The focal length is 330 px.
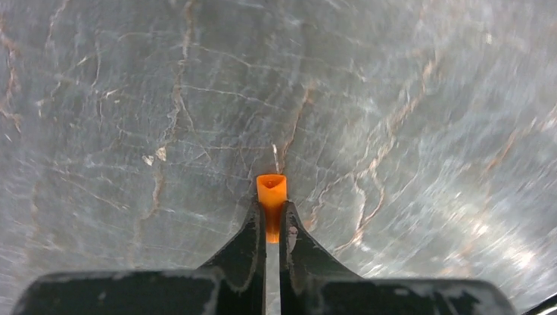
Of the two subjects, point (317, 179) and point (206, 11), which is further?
point (317, 179)

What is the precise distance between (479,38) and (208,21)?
95 millimetres

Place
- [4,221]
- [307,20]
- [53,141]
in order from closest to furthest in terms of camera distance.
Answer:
[307,20]
[53,141]
[4,221]

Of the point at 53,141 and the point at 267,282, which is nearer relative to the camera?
the point at 267,282

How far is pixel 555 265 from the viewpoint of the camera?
160mm

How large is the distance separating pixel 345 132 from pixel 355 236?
0.056 m

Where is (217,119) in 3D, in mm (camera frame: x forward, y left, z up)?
(133, 25, 15)

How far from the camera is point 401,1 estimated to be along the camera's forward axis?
11.0cm

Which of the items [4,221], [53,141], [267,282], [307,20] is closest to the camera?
[267,282]

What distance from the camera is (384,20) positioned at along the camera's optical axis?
0.113 meters

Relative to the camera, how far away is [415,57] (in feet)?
0.386

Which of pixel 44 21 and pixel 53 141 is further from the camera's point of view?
pixel 53 141

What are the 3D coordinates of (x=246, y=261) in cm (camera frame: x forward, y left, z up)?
(7.9, 0.8, -2.5)

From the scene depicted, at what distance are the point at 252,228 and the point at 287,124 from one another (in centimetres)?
4.7

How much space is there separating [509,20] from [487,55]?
12mm

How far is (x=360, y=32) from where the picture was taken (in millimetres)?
115

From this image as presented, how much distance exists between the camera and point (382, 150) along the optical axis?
13.5 cm

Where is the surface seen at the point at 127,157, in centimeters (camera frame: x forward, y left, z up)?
(14.4, 6.6, 0.0)

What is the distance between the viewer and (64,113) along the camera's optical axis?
135 millimetres

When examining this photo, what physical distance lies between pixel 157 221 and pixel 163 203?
0.012m

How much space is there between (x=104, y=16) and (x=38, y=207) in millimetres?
104

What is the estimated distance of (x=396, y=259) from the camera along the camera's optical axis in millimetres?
163

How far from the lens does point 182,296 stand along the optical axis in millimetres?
32
